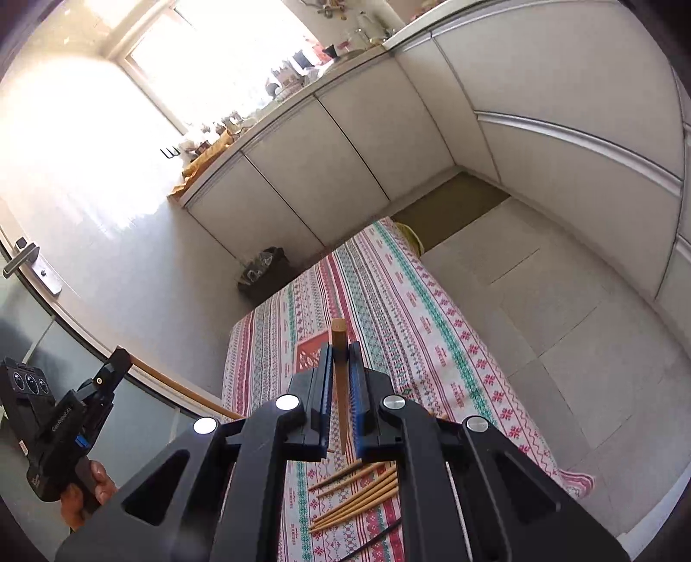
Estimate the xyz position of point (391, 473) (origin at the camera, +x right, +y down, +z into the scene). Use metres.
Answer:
(0.070, 0.257, 0.294)

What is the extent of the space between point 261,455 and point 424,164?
133.6 cm

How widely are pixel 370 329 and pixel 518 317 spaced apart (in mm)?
454

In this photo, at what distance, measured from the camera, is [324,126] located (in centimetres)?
99.5

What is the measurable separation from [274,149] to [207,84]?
0.987m

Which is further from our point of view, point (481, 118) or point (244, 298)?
point (244, 298)

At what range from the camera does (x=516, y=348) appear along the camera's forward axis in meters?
0.576

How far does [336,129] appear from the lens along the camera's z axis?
3.303 ft

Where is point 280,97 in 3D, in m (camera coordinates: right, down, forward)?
(-0.346, -1.089, 1.235)

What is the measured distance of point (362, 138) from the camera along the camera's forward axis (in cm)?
104.7

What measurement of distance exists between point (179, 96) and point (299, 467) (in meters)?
2.096

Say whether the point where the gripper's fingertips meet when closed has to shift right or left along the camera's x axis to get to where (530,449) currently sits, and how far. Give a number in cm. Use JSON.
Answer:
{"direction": "right", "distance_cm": 22.2}

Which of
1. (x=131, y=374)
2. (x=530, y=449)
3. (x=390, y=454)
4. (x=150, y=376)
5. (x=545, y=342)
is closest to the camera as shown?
(x=390, y=454)

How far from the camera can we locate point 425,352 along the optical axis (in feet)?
1.308

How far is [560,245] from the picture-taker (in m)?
0.634

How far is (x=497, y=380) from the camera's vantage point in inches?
11.65

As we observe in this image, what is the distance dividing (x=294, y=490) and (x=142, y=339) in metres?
0.578

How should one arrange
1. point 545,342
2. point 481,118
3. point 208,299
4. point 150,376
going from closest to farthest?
1. point 150,376
2. point 545,342
3. point 481,118
4. point 208,299

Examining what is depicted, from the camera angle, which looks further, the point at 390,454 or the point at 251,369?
the point at 251,369

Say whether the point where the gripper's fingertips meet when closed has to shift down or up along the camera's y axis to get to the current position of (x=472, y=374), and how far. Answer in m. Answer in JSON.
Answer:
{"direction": "down", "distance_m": 0.087}

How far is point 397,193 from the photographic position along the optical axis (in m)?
1.230

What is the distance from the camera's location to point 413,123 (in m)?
1.020

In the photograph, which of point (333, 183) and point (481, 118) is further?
point (333, 183)

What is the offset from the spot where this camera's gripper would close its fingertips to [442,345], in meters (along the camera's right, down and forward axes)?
(0.157, 0.056, 0.258)

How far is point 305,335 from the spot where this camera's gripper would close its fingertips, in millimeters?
490

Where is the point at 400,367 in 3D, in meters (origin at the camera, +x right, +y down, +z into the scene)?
(0.097, 0.133, 0.411)

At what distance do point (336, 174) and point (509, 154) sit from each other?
0.742 m
